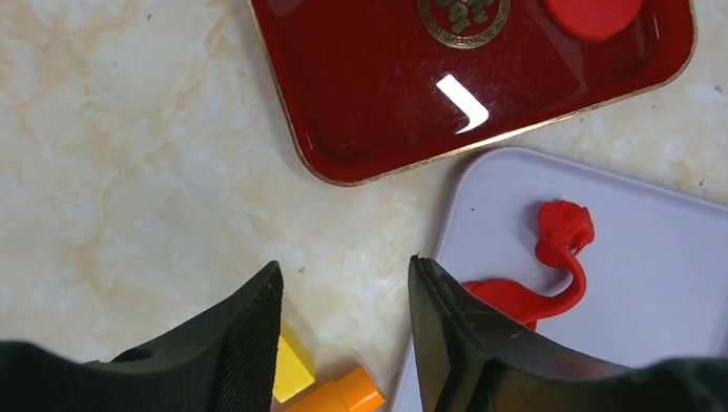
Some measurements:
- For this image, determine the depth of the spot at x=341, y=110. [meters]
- It's 0.266 m away.
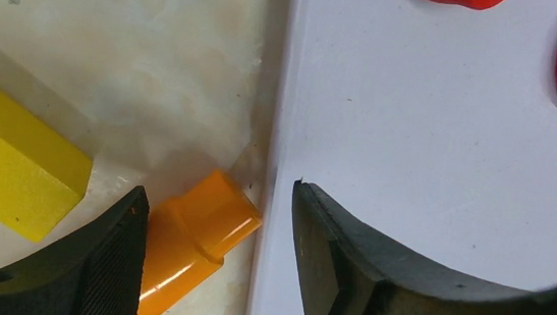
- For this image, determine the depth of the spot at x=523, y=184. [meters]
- It's 0.201 m away.
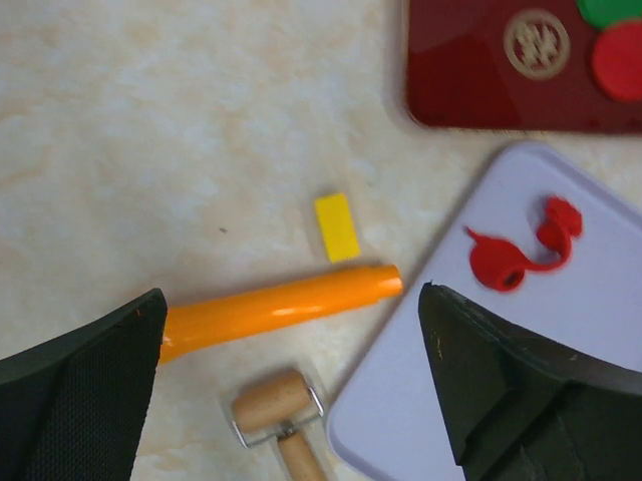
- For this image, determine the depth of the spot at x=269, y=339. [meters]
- It's 0.356 m away.
